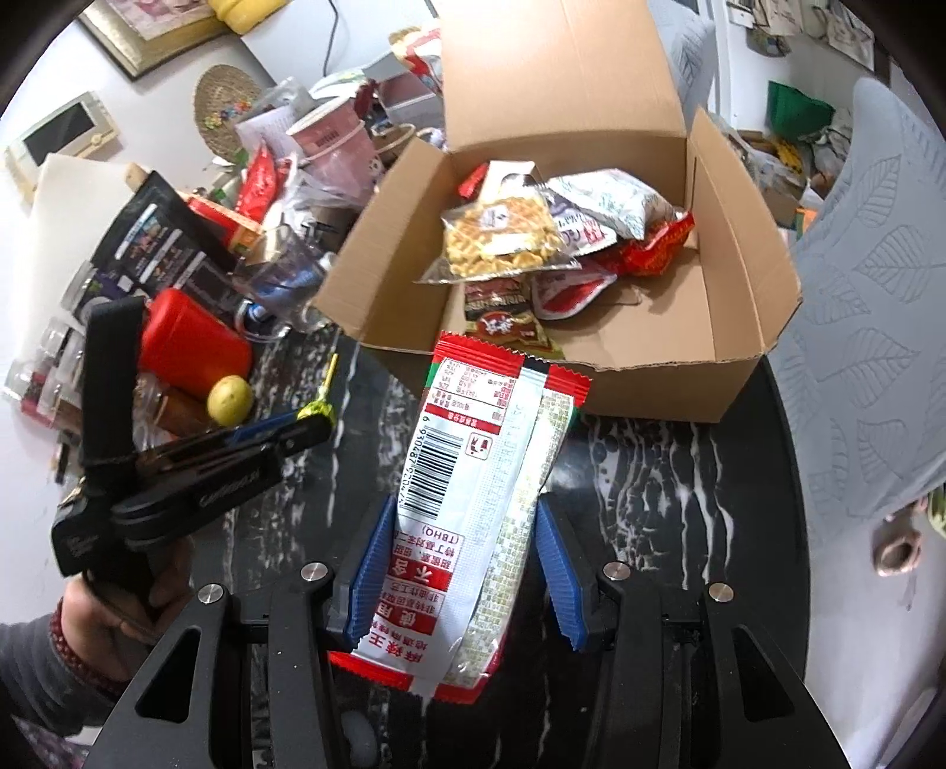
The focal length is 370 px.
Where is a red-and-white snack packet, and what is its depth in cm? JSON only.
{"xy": [497, 412], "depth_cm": 12.3}
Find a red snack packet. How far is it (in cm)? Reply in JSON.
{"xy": [645, 257], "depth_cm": 22.4}
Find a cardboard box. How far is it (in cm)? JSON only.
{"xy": [573, 113], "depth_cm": 23.9}
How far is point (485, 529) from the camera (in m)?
0.112
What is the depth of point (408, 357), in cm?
21.3
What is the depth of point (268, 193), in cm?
39.9
